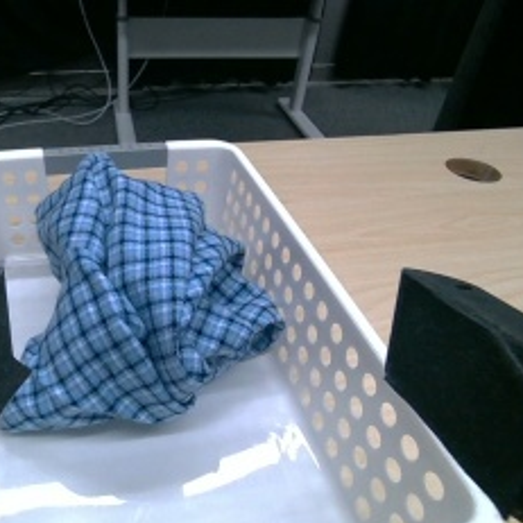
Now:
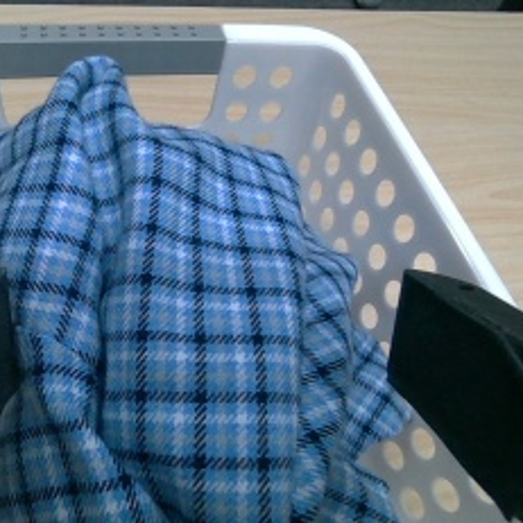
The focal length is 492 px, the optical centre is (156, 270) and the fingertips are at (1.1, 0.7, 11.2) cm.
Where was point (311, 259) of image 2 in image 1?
[205, 236]
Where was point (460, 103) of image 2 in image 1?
[342, 188]
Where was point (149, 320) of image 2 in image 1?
[125, 256]
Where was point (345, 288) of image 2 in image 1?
[222, 251]
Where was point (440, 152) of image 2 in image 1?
[327, 214]
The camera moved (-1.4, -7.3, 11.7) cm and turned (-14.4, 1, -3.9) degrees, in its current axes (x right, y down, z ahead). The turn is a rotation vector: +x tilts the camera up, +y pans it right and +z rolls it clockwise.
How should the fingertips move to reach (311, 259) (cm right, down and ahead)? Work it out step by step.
Same point in image 1: (205, 236)
Lens distortion: small
With the camera's turn undone = (205, 236) rotated by (14.4, -1, 3.9) degrees = (205, 110)
Disparity in y = 110 - 259 = -149 px
Pixels from centre = 110 - 270 = -160 px
Depth = (focal length * move down - pixels from centre * move ahead) / disparity = (492 * (-7.3) - (-160) * 11.7) / (-149) = (-3591.6 - (-1872)) / (-149) = -1719.6 / (-149) = 11.5 cm
Right of the camera = (x - centre x) * depth / focal length = (311 - 156) * 11.5 / 492 = 3.6 cm
Down from the camera = (y - centre y) * depth / focal length = (259 - 270) * 11.5 / 492 = -0.3 cm
From the fingertips = (right, down, depth) - fingertips = (3.6, -0.3, 11.5) - (1.1, 0.7, 11.2) = (2.5, -1.0, 0.3) cm
Between the fingers? maybe
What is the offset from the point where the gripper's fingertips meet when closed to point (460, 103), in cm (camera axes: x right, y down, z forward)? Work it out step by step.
Same point in image 1: (342, 188)
Lens distortion: small
With the camera's turn undone = (342, 188) rotated by (14.4, -1, 3.9) degrees = (356, 68)
Disparity in x = 356 - 460 = -104 px
Pixels from centre = 356 - 156 = 200 px
Depth = (focal length * move right - pixels from centre * move ahead) / disparity = (492 * (-1.4) - 200 * 11.7) / (-104) = (-688.8 - 2340) / (-104) = -3028.8 / (-104) = 29.1 cm
Right of the camera ~ 18.2 cm
Down from the camera ~ -10.0 cm
From the fingertips = (right, down, depth) - fingertips = (18.2, -10.0, 29.1) - (1.1, 0.7, 11.2) = (17.1, -10.7, 17.9) cm
Between the fingers? no
